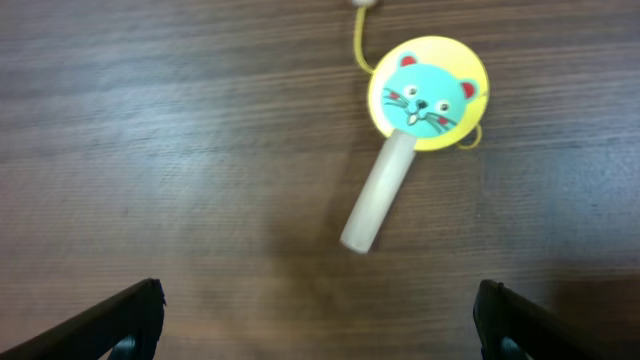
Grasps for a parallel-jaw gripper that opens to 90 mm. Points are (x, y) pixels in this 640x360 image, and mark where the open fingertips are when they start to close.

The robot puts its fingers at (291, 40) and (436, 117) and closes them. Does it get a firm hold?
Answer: No

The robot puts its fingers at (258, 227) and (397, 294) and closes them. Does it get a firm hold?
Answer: No

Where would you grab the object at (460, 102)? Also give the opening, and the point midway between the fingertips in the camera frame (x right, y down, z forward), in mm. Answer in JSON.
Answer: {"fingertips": [[333, 81], [477, 159]], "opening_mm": 79, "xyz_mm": [41, -29, 156]}

